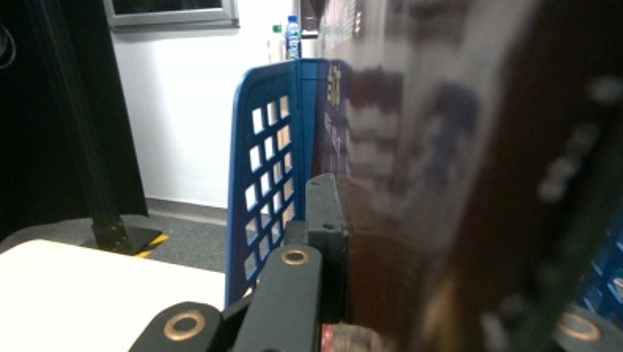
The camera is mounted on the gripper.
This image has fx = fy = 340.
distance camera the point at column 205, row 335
Approximately 0.057 meters
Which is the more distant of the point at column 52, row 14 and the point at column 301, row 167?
The point at column 52, row 14
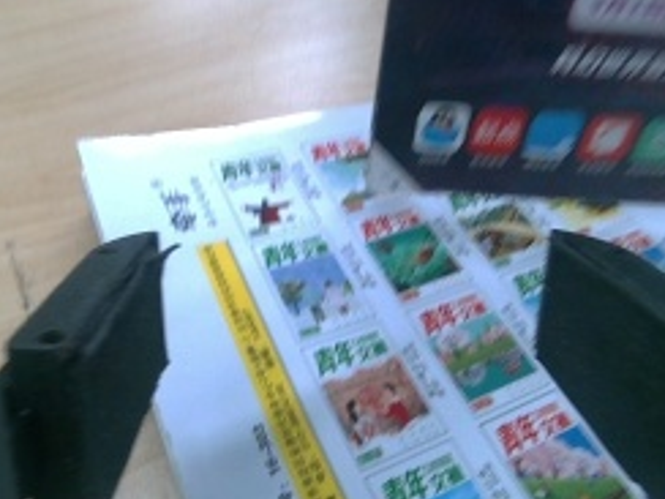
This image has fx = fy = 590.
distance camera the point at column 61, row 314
Approximately 0.073 meters
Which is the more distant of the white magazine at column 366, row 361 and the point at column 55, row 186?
The point at column 55, row 186
